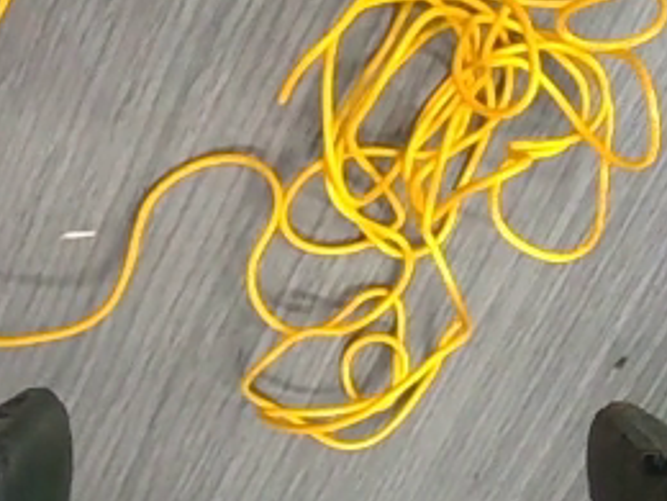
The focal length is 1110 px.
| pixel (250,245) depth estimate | 9.9 inches. |
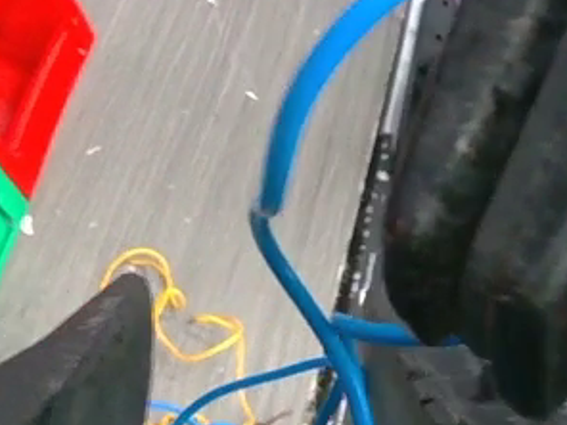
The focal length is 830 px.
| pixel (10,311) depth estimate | 17.2 inches. |
